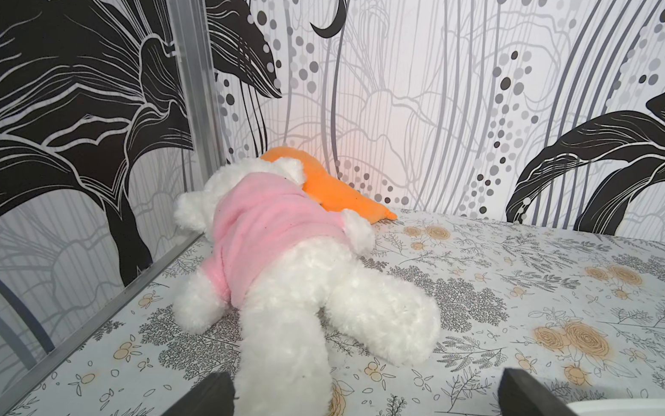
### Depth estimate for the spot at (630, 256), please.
41.4 centimeters

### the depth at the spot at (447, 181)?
47.0 centimeters

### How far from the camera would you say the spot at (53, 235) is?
31.3 centimeters

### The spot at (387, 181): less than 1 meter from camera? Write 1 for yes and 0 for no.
1

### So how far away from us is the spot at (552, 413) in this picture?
6.4 centimeters

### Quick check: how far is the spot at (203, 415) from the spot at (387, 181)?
44.3 centimeters

